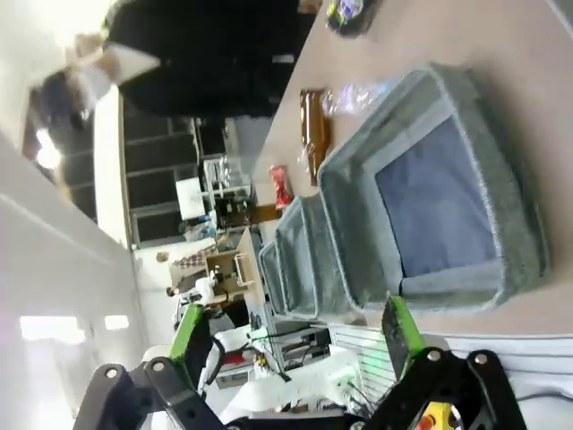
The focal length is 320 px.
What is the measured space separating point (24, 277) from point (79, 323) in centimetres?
102.5

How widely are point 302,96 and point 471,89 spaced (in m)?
0.380

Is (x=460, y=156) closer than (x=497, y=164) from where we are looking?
No

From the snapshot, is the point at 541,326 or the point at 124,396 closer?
the point at 124,396

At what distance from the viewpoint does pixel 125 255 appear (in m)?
5.832

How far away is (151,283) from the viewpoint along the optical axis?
19.231 feet

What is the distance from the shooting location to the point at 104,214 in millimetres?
5474

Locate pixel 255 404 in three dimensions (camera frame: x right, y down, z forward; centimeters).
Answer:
(-9.6, 55.3, 88.1)

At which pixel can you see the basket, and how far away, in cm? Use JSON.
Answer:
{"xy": [358, 233], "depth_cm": 49.1}

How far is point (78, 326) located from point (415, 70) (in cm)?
379.4

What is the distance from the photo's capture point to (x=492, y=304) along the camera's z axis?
8.34 inches

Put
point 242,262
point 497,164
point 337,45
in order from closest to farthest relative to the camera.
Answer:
point 497,164
point 337,45
point 242,262

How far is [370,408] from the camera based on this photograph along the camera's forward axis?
3.002 ft

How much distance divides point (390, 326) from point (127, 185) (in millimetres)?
6639

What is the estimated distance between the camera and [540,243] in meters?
0.230

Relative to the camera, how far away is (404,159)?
408 mm

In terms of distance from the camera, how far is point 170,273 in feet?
18.459

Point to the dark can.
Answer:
(349, 12)

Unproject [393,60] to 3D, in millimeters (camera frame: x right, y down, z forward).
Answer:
(144, -219, 388)
